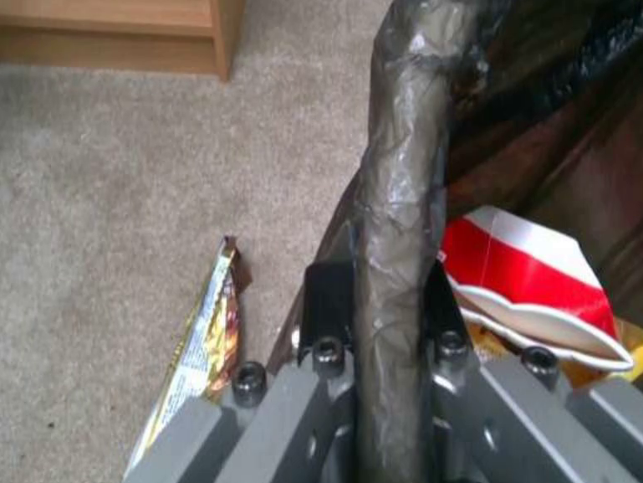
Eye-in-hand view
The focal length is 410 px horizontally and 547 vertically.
1. Tell me which of the spot at pixel (22,212) and the spot at pixel (89,470) is more distant from the lens.
the spot at pixel (22,212)
2. How much farther from the viewer is the spot at pixel (297,180) than the spot at pixel (264,432)?
454 mm
3. Q: distance between the spot at pixel (297,180) and the spot at pixel (22,212)?
323 mm
4. Quick one: depth of the spot at pixel (267,146)?
562 mm
5. Estimate depth: the spot at pixel (237,213).
504 mm
6. Please report the distance between the lens and the spot at pixel (15,168).
525 mm
